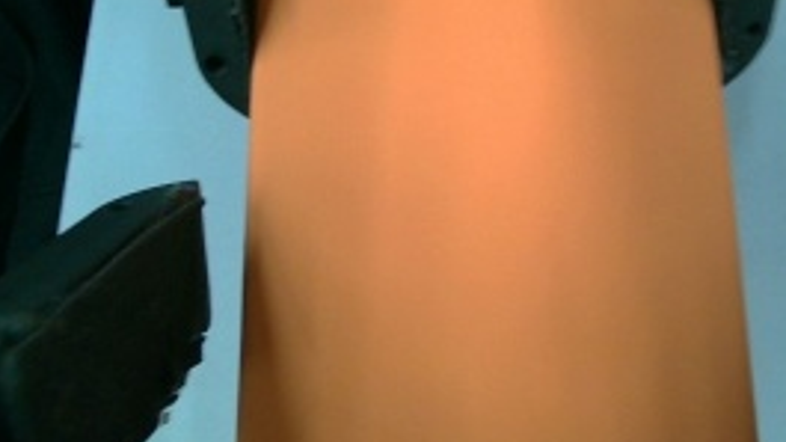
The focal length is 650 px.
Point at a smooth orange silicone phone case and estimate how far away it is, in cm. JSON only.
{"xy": [496, 357], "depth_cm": 8.1}
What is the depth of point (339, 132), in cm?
8.8
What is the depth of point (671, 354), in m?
0.095
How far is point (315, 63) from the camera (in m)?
0.090
